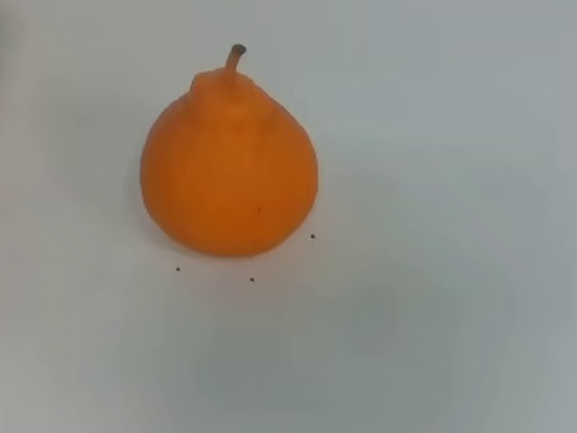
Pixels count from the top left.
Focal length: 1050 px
**Say the depth of pixel <318, 228>.**
~20.2 inches.

**Which of pixel <415, 12> and pixel <332, 240> is at the front, depth-wise?**
Pixel <332, 240>.

**Quick sanity check: pixel <137, 351> more than 31 inches out from the camera?**
No.

**From where this photo was taken, how far away is pixel <183, 376>?**
~18.0 inches.

**How far is it from pixel <183, 376> over to pixel <83, 242>?**
~3.8 inches.

**Can you measure pixel <318, 228> to pixel <137, 351>?**
~4.3 inches.

